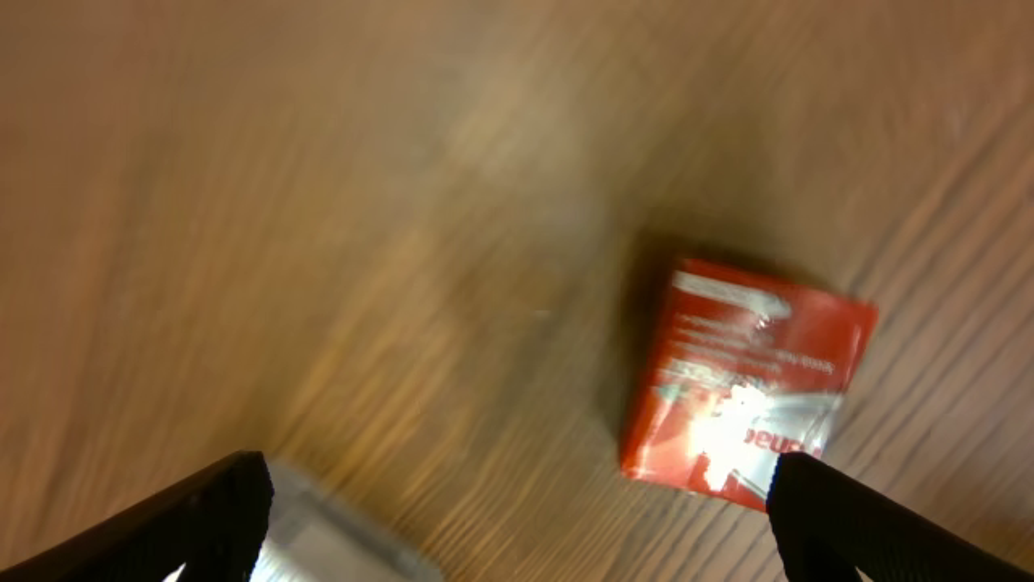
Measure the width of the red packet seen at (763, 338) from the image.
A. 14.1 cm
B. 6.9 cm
B
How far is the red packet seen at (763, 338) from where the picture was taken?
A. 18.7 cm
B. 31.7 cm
A
